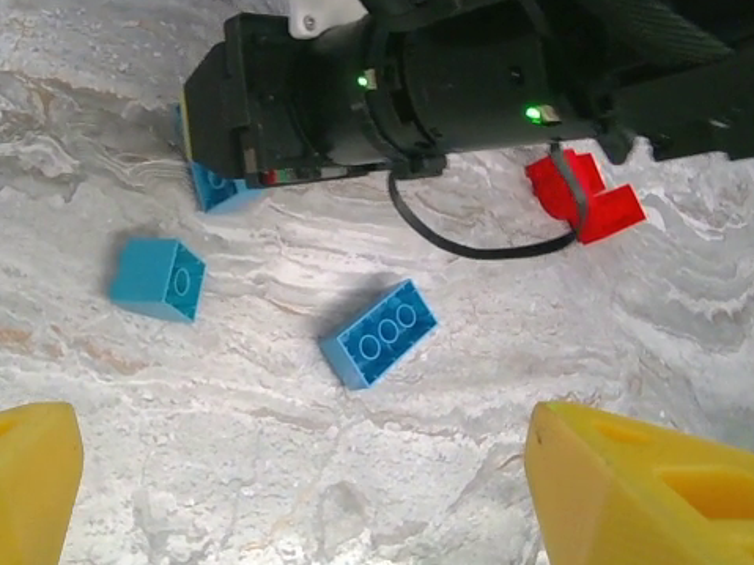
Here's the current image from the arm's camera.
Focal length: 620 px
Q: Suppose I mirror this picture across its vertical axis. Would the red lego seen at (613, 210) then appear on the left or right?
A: Left.
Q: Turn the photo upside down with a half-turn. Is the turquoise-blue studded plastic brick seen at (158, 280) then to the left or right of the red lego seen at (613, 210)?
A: Right.
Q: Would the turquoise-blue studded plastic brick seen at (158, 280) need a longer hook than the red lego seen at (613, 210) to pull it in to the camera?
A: No.
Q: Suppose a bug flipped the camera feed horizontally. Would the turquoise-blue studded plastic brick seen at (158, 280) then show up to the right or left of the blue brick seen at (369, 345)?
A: Right.
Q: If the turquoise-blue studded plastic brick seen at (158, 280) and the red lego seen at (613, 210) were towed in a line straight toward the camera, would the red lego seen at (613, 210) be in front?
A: No.
